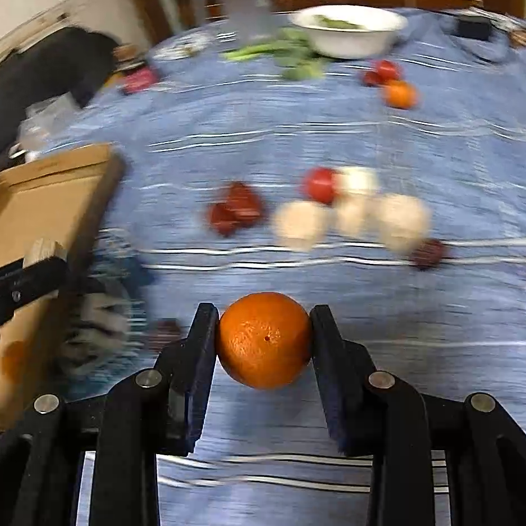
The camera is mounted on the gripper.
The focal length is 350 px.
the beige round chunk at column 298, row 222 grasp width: 3.7 centimetres
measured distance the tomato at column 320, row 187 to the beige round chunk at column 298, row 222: 3.5 centimetres
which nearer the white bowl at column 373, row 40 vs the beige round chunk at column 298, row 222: the beige round chunk
